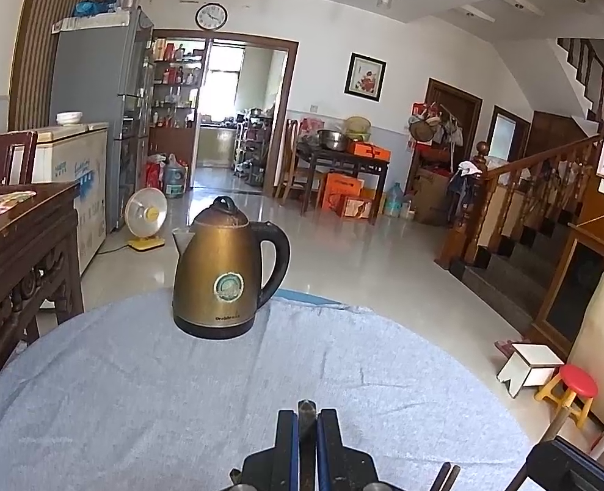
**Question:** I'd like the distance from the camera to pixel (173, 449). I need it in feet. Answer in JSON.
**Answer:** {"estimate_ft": 1.3}

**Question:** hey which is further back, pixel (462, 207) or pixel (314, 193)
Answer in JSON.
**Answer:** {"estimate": "pixel (314, 193)"}

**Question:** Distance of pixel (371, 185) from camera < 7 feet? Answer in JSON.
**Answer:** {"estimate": false}

